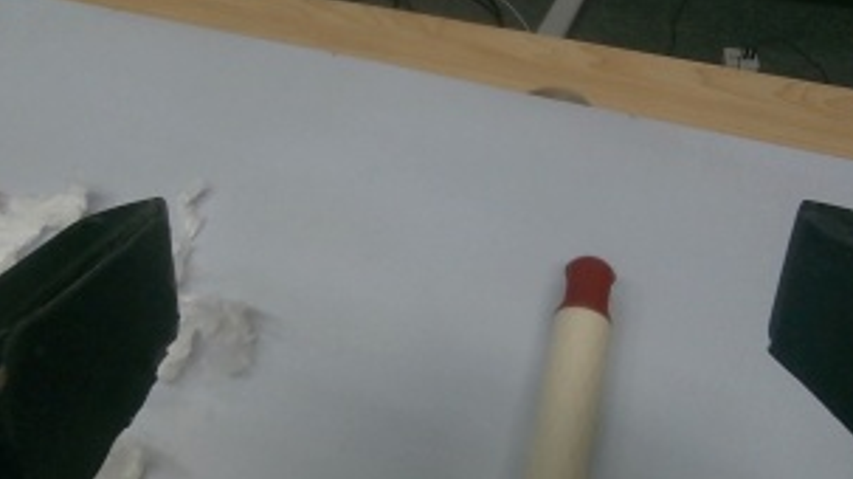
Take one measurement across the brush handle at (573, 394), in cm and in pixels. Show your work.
Real size ≈ 2.1 cm
Opposite edges: (542, 388), (597, 399)
Size in pixels = √((597 - 542)² + (399 - 388)²) = 56 px
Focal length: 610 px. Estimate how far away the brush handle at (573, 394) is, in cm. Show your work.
Distance from the camera = focal length × real size / size in pixels = 610 × 2.1 / 56 = 22.9 cm
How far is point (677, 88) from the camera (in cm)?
40.6
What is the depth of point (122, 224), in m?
0.08
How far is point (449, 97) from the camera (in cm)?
38.2
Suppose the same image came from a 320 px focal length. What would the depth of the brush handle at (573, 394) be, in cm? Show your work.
Distance from the camera = focal length × real size / size in pixels = 320 × 2.1 / 56 = 12.0 cm
